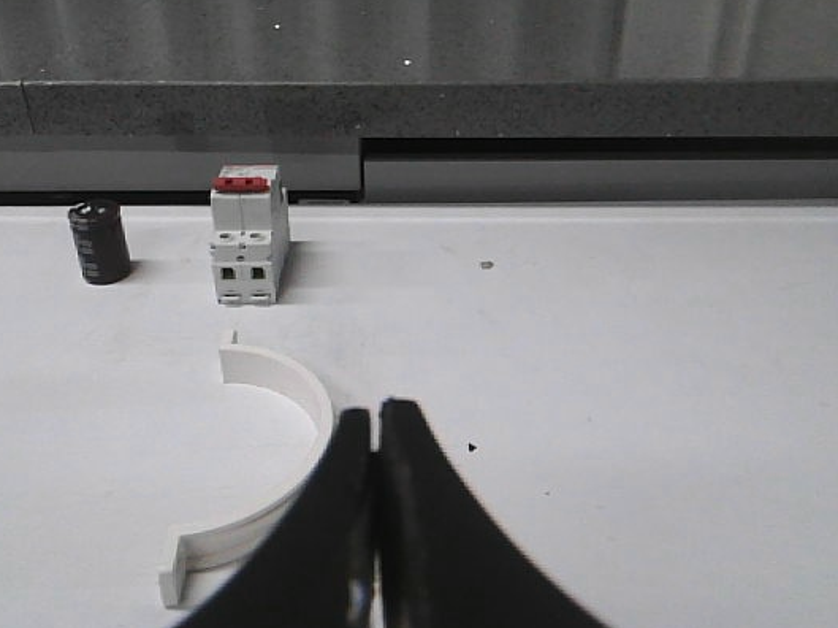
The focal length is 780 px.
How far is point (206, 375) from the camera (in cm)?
41.4
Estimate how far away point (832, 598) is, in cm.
28.9
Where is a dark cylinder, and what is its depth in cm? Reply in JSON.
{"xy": [95, 222], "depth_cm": 47.0}
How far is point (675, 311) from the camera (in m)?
0.455
